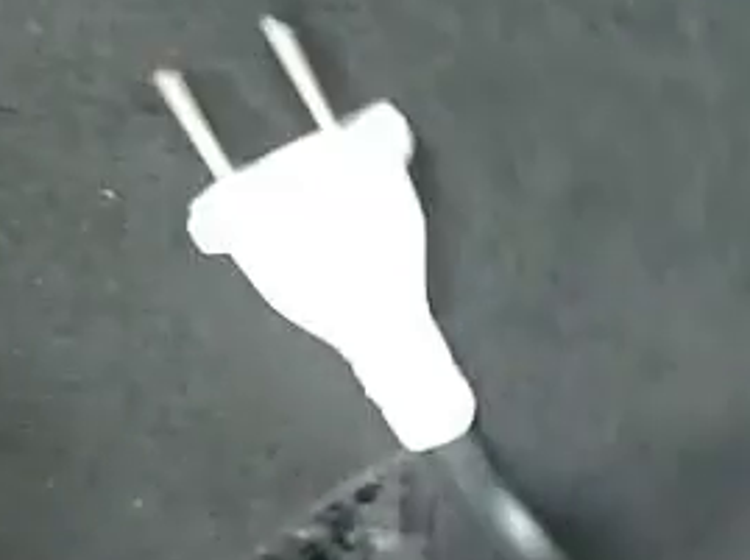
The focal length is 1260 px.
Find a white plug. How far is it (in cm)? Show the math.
Location: (316, 221)
Endpoints: (236, 260), (423, 216)
Apparent size = sqrt((423 - 236)^2 + (260 - 216)^2) = 192 px
Actual size ≈ 2.4 cm
Depth = focal length * actual size / apparent size = 1260 * 2.4 / 192 = 15.8 cm
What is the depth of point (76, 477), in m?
0.17
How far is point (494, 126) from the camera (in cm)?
14.2
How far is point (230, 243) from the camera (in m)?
0.15
